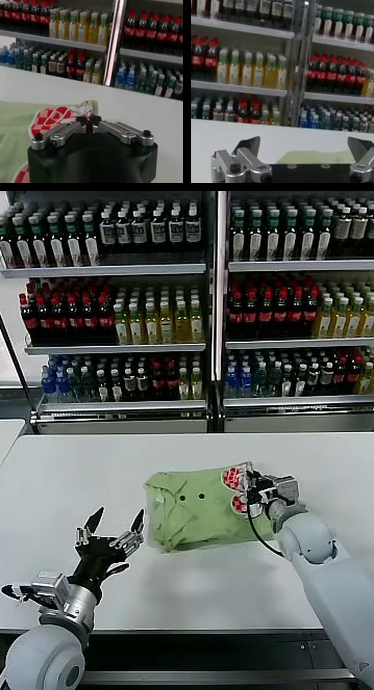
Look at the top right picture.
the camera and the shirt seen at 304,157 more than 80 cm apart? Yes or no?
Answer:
no
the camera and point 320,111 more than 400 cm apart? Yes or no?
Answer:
no
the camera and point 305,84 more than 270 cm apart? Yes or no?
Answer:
no
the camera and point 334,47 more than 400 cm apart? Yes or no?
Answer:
no
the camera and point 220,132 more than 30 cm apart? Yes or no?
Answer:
yes
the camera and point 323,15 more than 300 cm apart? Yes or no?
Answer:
no
